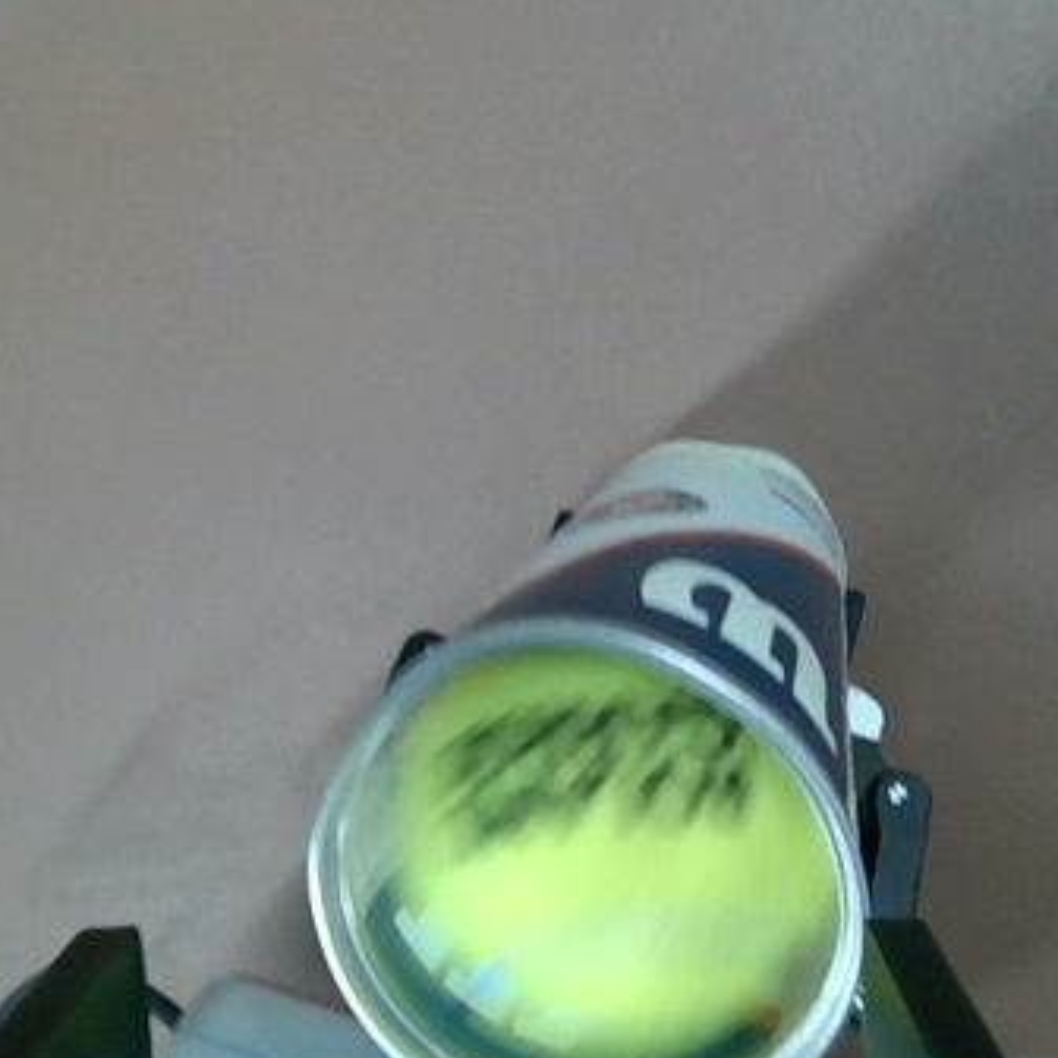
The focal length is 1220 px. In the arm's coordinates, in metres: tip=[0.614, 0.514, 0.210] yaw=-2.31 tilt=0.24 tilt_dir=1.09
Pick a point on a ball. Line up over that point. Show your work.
Ball: pixel (618, 873)
Going straight down, the gripper lands at: (506, 942)
Error right in the image ≈ 0.017 m
Error up in the image ≈ 0.015 m
Image right, in the arm's axes = (cos(yaw), sin(yaw)) = (cos(-2.31), sin(-2.31)) = (-0.674, -0.739)
Image up, in the arm's axes = (-sin(yaw), cos(yaw)) = (0.739, -0.674)
Move = error right * image right + error up * image up = 0.017 * (-0.674, -0.739) + 0.015 * (0.739, -0.674) = (0.000, -0.023) m
Goal = tip + move = (0.614, 0.514) + (0.000, -0.023) = (0.614, 0.491) m
Distance to move = sqrt(0.000^2 + (-0.023)^2) = 0.023 m
Lined up before the move (within 0.02 m)? 0.023 >= 0.02, so no
